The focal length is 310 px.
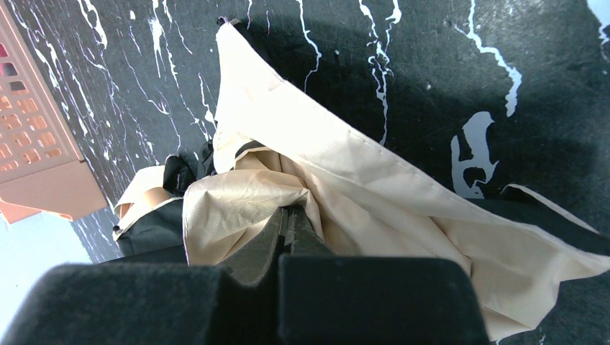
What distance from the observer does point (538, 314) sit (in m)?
0.10

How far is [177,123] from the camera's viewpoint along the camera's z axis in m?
0.21

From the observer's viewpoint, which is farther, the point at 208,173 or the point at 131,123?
the point at 131,123

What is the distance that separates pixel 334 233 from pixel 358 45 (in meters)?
0.07

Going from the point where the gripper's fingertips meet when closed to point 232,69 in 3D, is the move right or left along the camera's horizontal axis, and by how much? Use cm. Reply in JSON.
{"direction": "left", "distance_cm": 2.4}

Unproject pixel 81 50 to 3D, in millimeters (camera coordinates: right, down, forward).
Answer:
(-190, -106, 262)

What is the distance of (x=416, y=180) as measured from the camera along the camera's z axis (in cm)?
10.0

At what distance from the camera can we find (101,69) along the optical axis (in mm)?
252

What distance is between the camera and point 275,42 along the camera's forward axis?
130 millimetres

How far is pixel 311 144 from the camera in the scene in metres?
0.12

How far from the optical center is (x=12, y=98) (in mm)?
348

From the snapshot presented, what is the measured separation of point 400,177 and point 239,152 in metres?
0.07

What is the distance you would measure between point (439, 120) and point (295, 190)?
6.1cm

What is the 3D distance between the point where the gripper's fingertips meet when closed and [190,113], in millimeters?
96

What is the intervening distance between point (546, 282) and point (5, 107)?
0.49 meters

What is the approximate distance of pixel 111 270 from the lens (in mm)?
33

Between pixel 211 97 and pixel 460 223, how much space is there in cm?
13.9

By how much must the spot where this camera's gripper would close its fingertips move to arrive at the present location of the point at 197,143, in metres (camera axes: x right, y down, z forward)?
(-0.062, -0.039, 0.053)

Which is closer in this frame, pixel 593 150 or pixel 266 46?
pixel 593 150

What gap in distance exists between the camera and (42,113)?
14.34 inches

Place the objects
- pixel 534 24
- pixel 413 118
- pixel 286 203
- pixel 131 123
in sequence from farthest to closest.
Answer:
1. pixel 131 123
2. pixel 286 203
3. pixel 413 118
4. pixel 534 24

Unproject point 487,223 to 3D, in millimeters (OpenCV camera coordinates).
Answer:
(56, 15, 95)

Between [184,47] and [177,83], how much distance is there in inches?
1.04

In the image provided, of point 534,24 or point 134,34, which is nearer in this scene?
point 534,24

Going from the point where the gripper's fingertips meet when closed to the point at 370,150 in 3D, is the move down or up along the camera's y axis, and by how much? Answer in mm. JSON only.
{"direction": "up", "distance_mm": 26}

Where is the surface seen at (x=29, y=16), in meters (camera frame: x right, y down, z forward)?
(-0.274, -0.158, 0.307)

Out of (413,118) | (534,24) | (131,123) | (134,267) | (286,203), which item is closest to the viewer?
(134,267)
